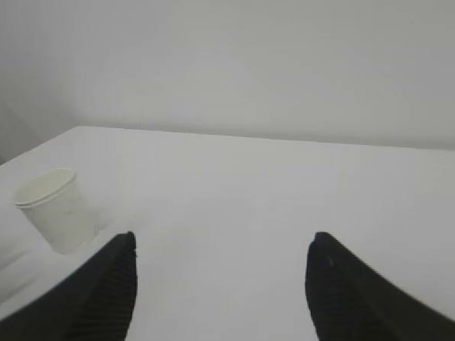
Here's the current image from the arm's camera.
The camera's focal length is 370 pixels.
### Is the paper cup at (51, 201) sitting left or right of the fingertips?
Left

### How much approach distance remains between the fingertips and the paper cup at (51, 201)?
Around 0.257 m

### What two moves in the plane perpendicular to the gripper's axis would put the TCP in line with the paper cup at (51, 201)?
Left: 0.176 m / down: 0.126 m

